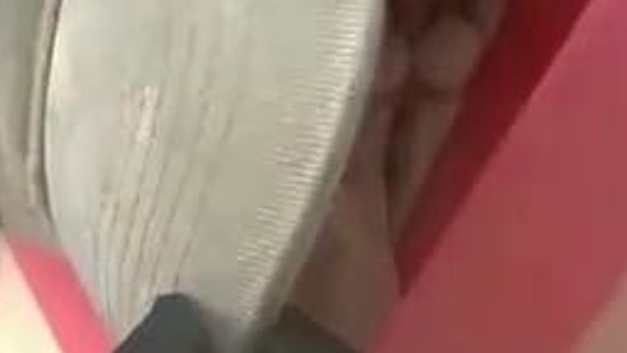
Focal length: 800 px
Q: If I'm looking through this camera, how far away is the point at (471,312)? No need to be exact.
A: 0.14 m
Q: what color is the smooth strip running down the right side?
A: pinkish red
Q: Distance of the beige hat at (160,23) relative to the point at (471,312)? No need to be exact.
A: 0.07 m
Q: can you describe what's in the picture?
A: a blurry close-up of a worn, grayish-beige curved item with a ridged edge, with pinkish-red surfaces on both sides, some shadowy brownish shapes behind it and dark gripper tips at the bottom.
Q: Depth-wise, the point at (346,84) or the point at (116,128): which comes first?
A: the point at (346,84)
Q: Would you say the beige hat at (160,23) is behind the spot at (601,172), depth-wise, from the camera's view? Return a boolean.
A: false
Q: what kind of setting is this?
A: it's too close up to tell the wider setting, but there are smooth, brightly colored surfaces around the things in view.
